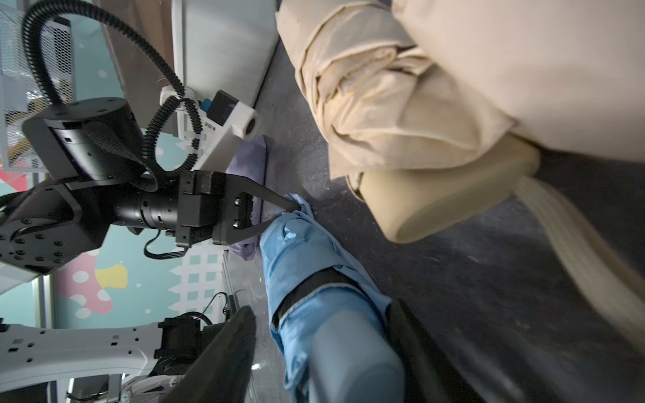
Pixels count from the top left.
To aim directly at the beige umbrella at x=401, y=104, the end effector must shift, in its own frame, up.
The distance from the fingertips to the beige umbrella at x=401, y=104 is 85 millimeters.
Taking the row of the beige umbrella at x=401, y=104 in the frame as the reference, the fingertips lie below it.
